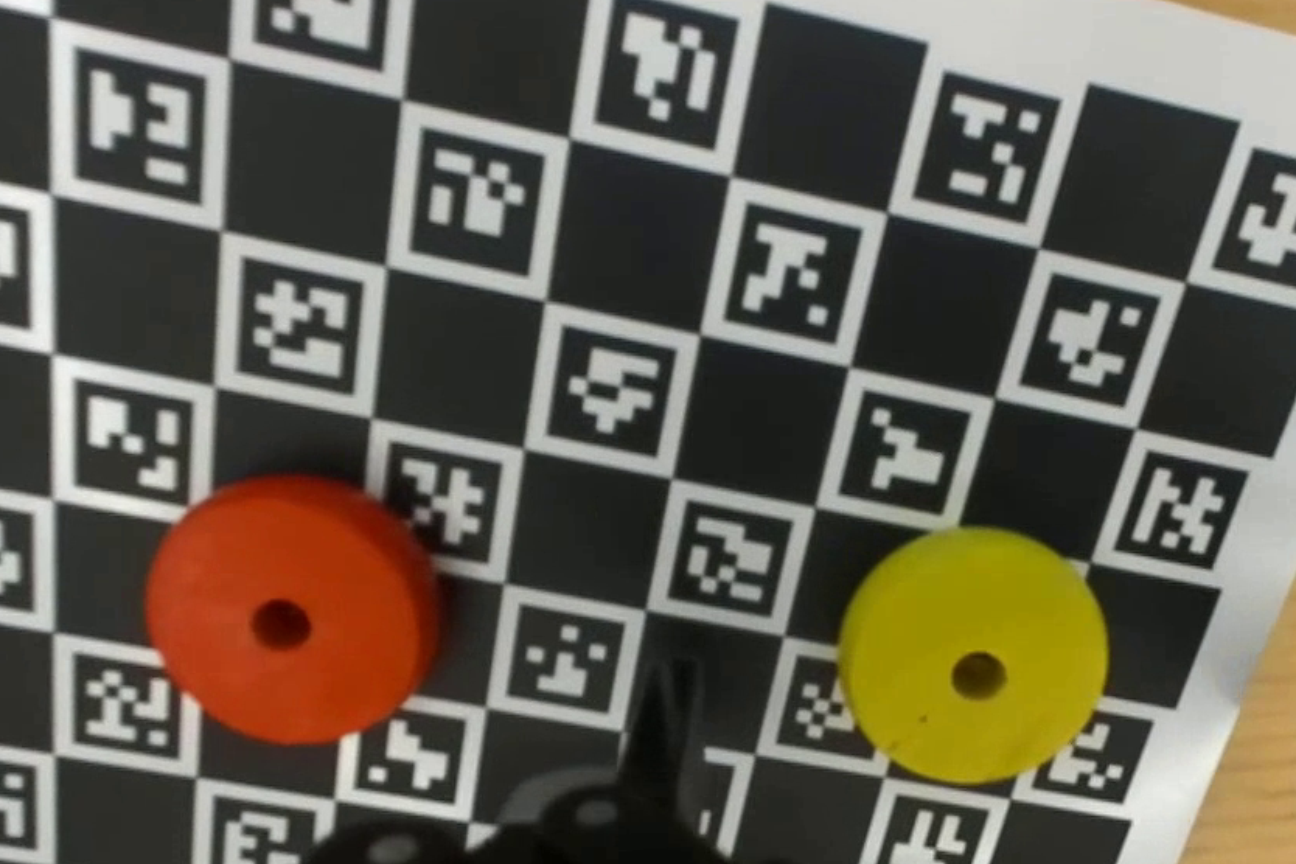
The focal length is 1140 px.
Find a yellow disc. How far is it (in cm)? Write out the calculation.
Pixel: (975, 642)
Edges: (839, 655), (1107, 655)
Span in the image = 1107 − 839 = 268 px
Physical span ≈ 3.6 cm
Depth = focal length × physical span ÷ span in the image = 1140 × 3.6 ÷ 268 = 15.3 cm
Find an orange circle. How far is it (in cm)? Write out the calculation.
Pixel: (291, 611)
Edges: (189, 510), (397, 706)
Span in the image = √((397 − 189)² + (706 − 510)²) = 286 px
Physical span ≈ 3.6 cm
Depth = focal length × physical span ÷ span in the image = 1140 × 3.6 ÷ 286 = 14.3 cm
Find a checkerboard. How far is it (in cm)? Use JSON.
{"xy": [734, 277], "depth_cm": 14.5}
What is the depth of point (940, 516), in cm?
15.7
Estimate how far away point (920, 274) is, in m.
0.15
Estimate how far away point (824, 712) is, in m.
0.17
